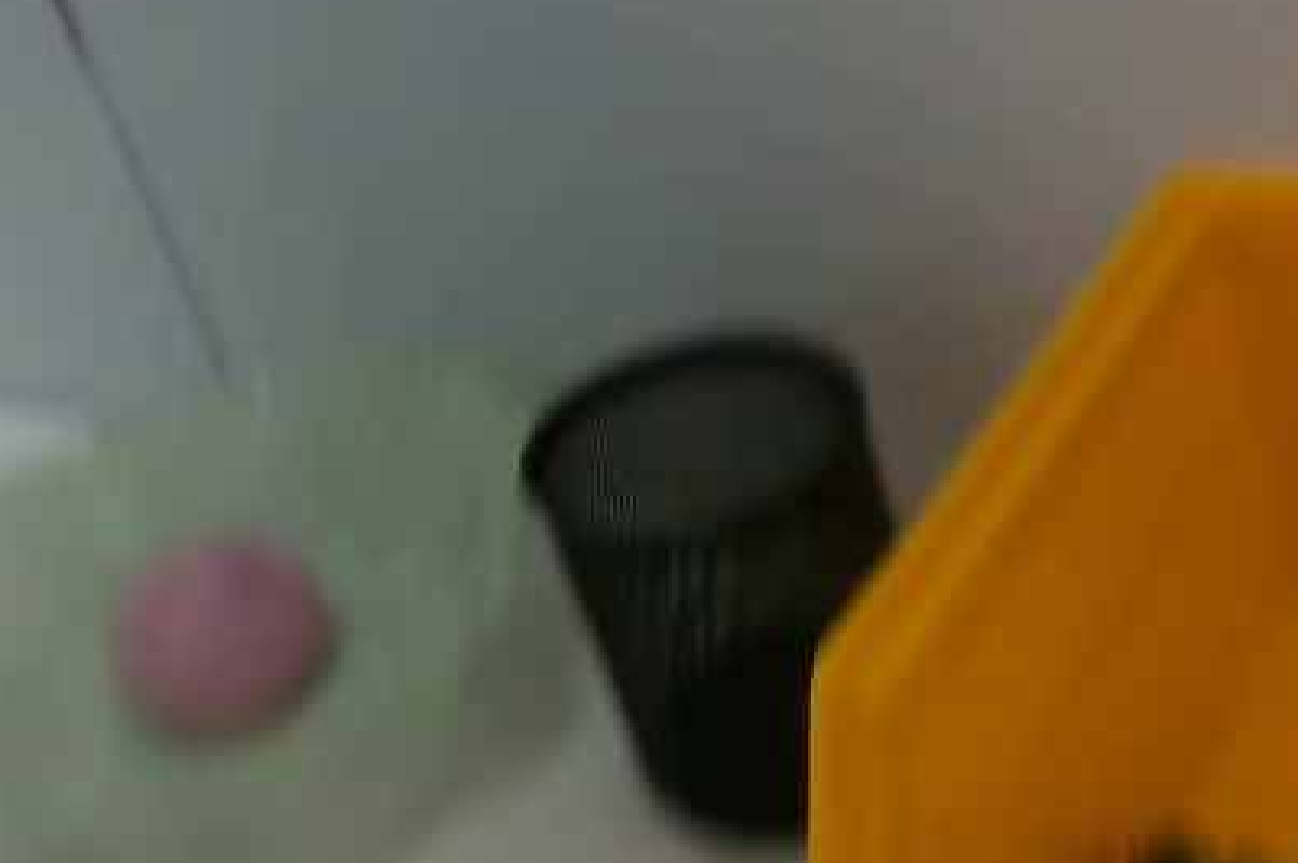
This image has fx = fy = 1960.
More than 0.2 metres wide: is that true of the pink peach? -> no
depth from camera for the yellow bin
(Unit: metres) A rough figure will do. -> 0.42
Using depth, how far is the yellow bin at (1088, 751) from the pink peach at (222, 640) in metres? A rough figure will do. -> 0.25
